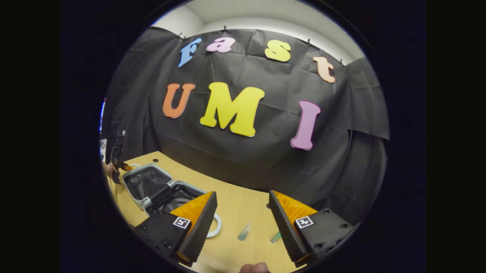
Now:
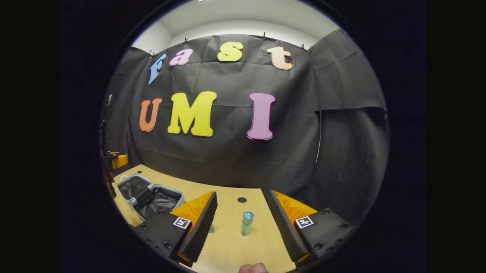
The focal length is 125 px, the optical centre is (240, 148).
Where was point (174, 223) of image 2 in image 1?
on the gripper
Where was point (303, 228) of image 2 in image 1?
on the gripper
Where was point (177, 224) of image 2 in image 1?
on the gripper
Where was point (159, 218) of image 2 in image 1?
on the gripper
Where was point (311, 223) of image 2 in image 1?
on the gripper
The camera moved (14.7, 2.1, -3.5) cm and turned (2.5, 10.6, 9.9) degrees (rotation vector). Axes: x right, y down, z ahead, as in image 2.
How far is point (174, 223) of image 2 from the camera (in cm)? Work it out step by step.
Match in image 1: it moves with the camera, so can't triangulate
Estimated depth: about 6.3 cm
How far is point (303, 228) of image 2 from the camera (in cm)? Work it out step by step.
Match in image 1: it moves with the camera, so can't triangulate
Estimated depth: about 5.8 cm
